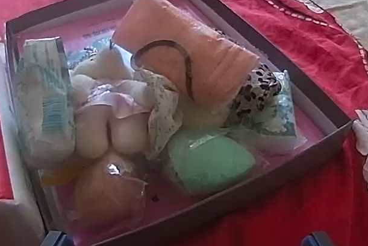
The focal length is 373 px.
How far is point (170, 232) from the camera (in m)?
0.229
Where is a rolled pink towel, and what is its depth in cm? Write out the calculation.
Location: (198, 52)
Edge pixels: (167, 79), (202, 21)
Size in the image = √((202 - 167)² + (79 - 21)²) = 68 px
True size ≈ 4.3 cm
Distance = focal length · true size / size in the image = 373 · 4.3 / 68 = 23.6 cm
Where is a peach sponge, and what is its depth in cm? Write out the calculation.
Location: (107, 190)
Edge pixels: (103, 227), (119, 155)
Size in the image = √((119 - 103)² + (227 - 155)²) = 74 px
True size ≈ 4.5 cm
Distance = focal length · true size / size in the image = 373 · 4.5 / 74 = 22.7 cm
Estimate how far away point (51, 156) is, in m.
0.211
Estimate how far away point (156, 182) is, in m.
0.234
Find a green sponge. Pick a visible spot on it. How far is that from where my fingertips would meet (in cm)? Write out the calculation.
Where the fingertips would meet: at (194, 241), depth ≈ 12.9 cm
Green sponge: at (208, 161), depth ≈ 23.0 cm
Ahead = object depth - fingertip depth = 23.0 - 12.9 = 10.1 cm
Right of the fingertips ≈ 0.9 cm
Down from the fingertips ≈ -2.2 cm
Total distance = √(ahead² + right² + down²) = √(10.1² + 0.9² + (-2.2)²) = 10.4 cm
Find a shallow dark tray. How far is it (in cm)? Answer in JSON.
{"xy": [287, 71], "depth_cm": 31.0}
